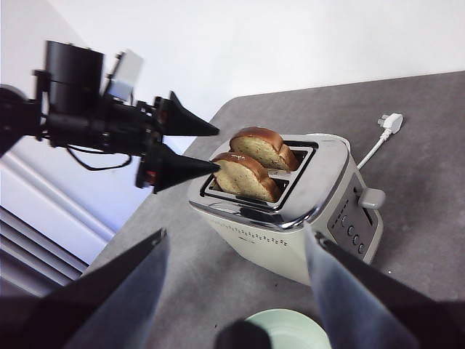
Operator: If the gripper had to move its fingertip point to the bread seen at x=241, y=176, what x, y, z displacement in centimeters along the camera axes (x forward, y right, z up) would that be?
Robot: (30.9, 0.4, 2.2)
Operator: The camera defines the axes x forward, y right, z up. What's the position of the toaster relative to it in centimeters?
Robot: (37.8, 10.3, -2.4)
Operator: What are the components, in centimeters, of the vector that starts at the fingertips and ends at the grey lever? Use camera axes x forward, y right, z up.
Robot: (27.0, 16.5, -0.6)
